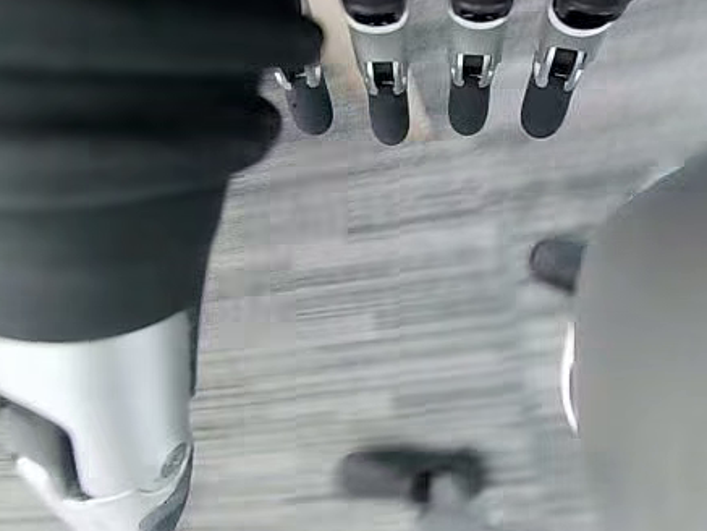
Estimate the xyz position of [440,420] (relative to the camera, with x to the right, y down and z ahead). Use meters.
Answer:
(0.101, 0.177, 0.592)

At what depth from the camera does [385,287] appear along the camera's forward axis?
0.587 m

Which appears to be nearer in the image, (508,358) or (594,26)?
(594,26)

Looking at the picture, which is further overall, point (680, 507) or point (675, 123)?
point (675, 123)

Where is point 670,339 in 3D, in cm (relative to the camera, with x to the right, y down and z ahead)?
(8.3, 1.9, 13.1)

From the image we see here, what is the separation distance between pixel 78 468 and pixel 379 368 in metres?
0.520

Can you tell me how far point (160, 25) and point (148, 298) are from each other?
0.037m

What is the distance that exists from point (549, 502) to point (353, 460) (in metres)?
0.225

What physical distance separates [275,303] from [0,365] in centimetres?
54.3

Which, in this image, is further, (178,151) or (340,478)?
(340,478)

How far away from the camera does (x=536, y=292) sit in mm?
553

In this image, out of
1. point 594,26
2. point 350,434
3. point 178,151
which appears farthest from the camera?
point 350,434

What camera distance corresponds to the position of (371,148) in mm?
571

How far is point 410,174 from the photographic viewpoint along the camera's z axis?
56.6 centimetres

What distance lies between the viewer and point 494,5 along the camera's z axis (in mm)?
115

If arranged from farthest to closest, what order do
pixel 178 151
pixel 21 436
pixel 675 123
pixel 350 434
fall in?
pixel 350 434, pixel 675 123, pixel 21 436, pixel 178 151

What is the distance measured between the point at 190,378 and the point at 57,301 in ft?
0.123

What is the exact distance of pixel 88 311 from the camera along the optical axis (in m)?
0.070

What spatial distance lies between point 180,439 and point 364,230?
485 mm

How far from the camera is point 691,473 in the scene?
0.131m

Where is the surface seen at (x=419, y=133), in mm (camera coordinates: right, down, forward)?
(74, -146, 557)

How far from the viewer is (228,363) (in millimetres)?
640

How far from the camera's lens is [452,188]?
21.99 inches
